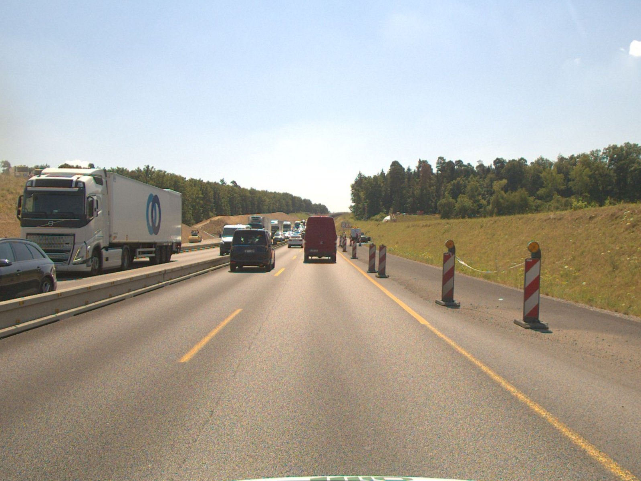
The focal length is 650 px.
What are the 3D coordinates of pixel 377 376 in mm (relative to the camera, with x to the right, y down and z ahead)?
(638, 1443, 7170)

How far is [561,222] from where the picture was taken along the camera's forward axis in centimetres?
3485

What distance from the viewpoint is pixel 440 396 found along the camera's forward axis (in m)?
6.32

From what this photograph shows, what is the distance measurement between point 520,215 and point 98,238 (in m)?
29.2

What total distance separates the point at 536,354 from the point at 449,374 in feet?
6.80

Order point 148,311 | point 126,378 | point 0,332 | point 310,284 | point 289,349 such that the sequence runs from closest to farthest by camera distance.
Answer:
point 126,378 < point 289,349 < point 0,332 < point 148,311 < point 310,284

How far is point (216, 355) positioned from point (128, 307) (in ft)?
20.6

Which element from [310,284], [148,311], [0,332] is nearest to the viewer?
[0,332]

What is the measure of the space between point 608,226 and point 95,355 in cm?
2518

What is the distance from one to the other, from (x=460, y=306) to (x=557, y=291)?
6.93 meters

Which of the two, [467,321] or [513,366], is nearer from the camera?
[513,366]

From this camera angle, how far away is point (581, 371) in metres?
7.63

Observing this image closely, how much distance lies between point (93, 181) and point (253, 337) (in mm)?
16955

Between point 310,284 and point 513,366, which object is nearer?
point 513,366

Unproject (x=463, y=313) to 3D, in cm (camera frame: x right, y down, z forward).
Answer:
(298, 145, 1343)

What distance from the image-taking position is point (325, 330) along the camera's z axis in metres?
10.9

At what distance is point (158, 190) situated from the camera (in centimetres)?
3392

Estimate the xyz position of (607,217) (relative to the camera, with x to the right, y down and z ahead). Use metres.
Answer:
(13.09, -1.02, 29.40)

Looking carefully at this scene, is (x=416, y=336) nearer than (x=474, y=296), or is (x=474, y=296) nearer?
(x=416, y=336)

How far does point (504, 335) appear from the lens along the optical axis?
34.2 feet

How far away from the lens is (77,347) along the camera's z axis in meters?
8.96

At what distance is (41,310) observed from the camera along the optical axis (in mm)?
11118

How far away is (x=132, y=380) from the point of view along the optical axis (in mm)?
7005
